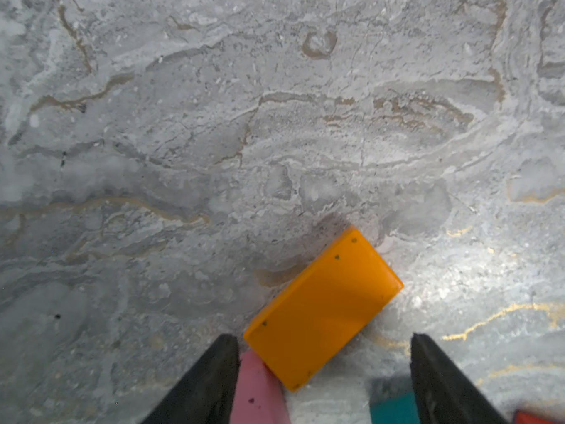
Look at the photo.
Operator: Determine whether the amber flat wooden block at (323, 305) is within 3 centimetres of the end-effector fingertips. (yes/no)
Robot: Yes
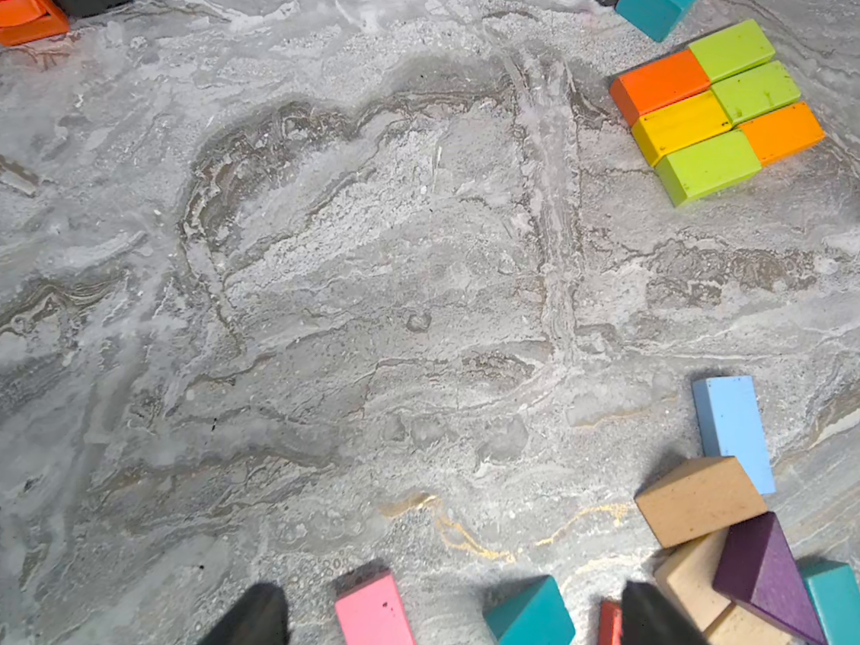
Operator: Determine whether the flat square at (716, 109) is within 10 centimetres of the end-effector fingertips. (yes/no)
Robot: No
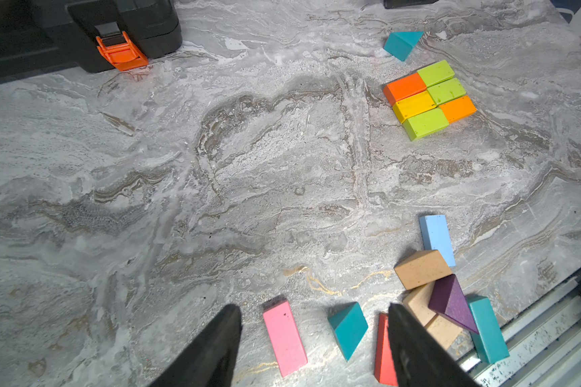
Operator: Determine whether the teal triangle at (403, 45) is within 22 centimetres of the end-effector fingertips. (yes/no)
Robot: No
